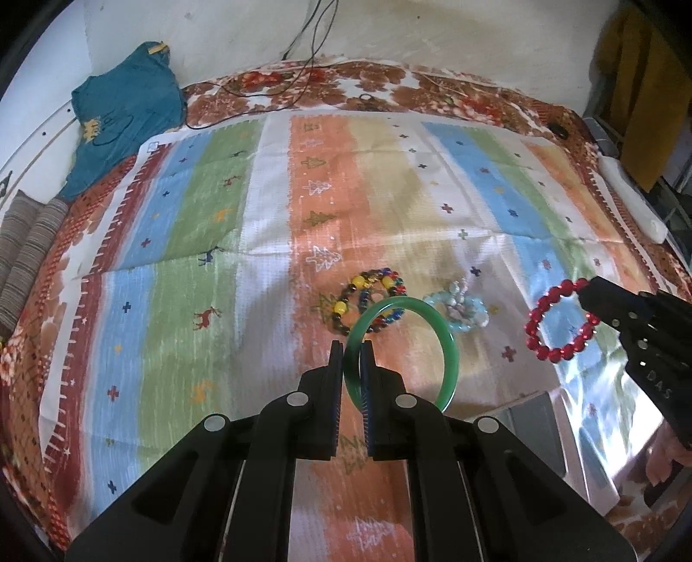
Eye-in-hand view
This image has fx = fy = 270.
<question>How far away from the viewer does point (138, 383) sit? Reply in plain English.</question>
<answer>20.7 centimeters, roughly.</answer>
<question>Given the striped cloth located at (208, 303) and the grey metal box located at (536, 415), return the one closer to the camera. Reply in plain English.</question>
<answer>the grey metal box</answer>
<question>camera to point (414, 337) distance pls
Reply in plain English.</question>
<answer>I'd say 27.0 centimeters.</answer>
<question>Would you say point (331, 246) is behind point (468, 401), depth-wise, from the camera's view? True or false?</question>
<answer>true</answer>
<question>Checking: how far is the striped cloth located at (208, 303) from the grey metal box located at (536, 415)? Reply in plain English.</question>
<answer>It's about 35.7 centimeters.</answer>
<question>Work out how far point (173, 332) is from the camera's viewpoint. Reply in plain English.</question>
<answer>It's 24.5 centimeters away.</answer>
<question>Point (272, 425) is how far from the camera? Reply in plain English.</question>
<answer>6.4 centimeters.</answer>
